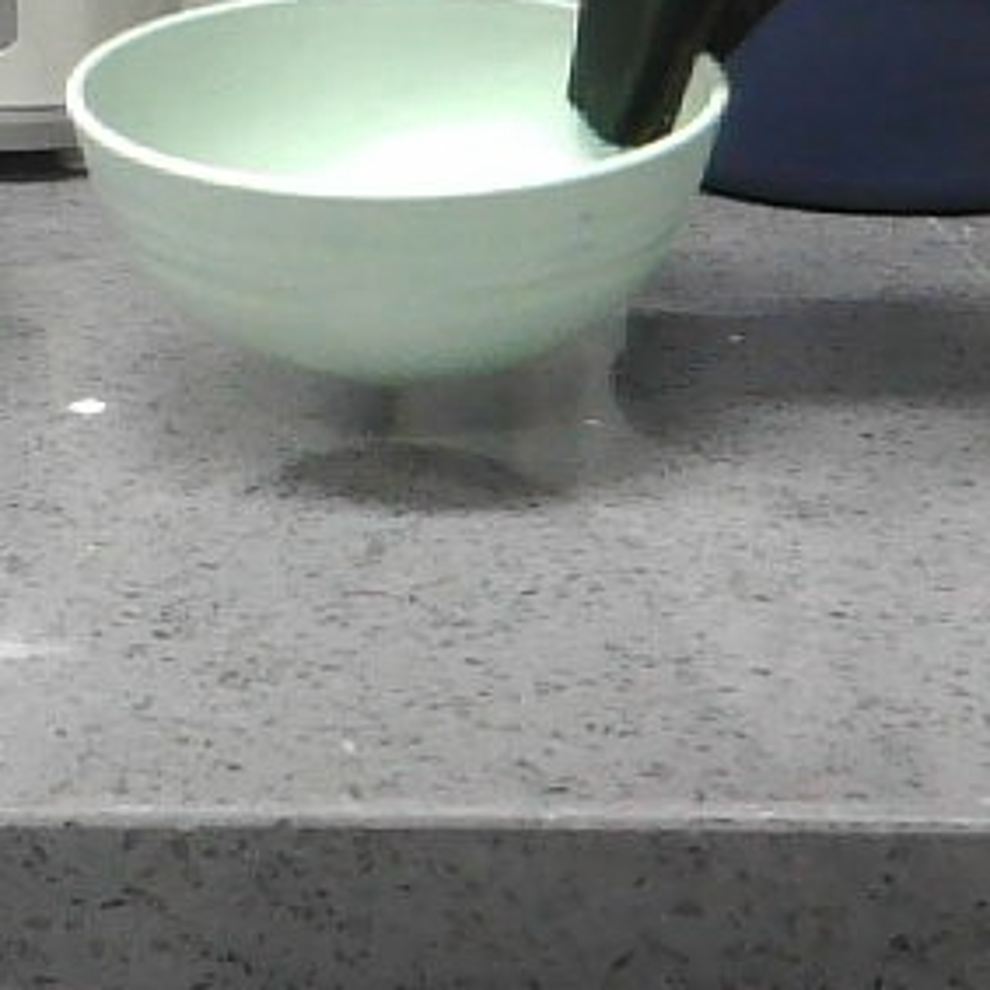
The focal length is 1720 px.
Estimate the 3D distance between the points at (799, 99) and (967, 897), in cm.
34.7
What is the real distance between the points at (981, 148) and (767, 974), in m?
0.360
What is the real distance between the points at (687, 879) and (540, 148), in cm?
21.8
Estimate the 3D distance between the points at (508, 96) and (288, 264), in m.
0.127
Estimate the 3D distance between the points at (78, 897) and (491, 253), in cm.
13.4
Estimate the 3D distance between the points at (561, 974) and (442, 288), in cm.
12.5
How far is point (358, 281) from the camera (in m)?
0.309
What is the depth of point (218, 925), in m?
0.250
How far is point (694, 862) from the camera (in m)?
0.245
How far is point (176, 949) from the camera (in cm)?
25.2
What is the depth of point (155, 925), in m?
0.250
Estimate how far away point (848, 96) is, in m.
0.529
